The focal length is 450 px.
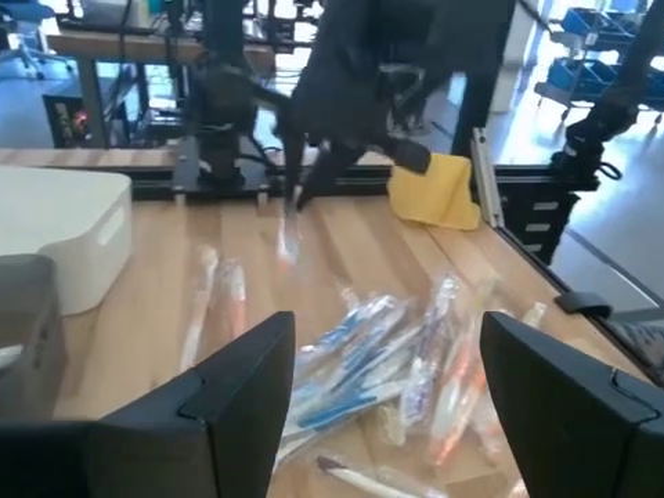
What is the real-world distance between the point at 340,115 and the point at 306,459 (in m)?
0.233

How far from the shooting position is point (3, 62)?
370.7cm

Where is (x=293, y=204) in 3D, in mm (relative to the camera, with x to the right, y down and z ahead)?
(-32, -38, 387)

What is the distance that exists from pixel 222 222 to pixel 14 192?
0.213m

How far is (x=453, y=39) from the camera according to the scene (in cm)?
28.1

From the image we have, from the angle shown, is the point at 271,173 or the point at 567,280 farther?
the point at 567,280

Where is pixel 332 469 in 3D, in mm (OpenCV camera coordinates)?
(1, 145, 292)

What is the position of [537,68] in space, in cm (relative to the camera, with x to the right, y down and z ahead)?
(189.5, -166.6, 402.6)

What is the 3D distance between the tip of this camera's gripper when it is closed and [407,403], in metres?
0.231

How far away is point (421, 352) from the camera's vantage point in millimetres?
365

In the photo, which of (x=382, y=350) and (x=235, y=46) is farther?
(x=235, y=46)

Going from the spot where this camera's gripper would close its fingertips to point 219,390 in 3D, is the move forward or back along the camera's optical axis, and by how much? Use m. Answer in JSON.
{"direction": "back", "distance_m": 0.043}

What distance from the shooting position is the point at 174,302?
43.2 cm

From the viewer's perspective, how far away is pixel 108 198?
452 millimetres

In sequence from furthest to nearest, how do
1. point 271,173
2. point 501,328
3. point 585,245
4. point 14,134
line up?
1. point 14,134
2. point 585,245
3. point 271,173
4. point 501,328

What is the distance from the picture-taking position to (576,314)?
0.462 m

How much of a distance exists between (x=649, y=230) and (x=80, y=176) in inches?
122.19

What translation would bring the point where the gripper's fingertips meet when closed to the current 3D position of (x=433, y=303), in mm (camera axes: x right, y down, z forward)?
(77, 30, 298)

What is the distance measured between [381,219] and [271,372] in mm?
541

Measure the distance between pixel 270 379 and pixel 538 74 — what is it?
15.349 ft

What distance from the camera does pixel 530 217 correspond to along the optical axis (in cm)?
75.8

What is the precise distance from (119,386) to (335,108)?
260 mm

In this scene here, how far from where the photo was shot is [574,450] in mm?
68

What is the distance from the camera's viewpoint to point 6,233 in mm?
490

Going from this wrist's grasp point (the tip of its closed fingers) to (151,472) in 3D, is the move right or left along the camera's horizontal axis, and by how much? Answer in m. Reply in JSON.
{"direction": "left", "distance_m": 0.033}

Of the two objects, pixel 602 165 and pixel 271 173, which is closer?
pixel 271 173

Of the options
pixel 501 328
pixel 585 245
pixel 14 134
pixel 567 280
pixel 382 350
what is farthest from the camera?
pixel 14 134
